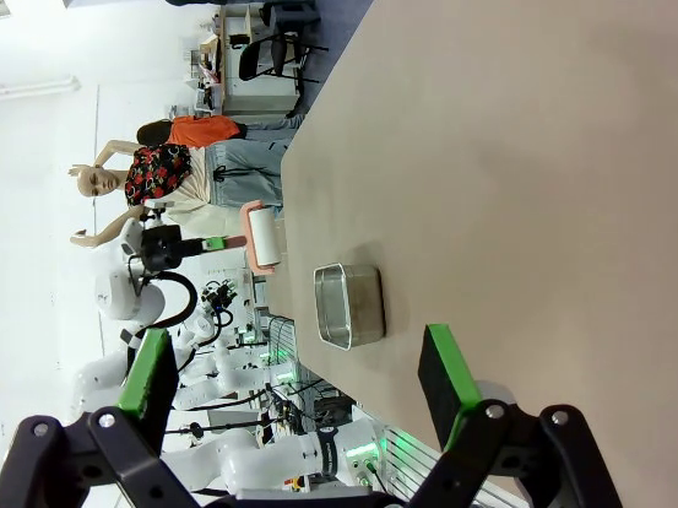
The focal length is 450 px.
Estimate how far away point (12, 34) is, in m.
3.586
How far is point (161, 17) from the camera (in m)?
3.961
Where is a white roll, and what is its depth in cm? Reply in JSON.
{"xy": [261, 219], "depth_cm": 78.6}
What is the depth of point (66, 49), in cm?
400.2
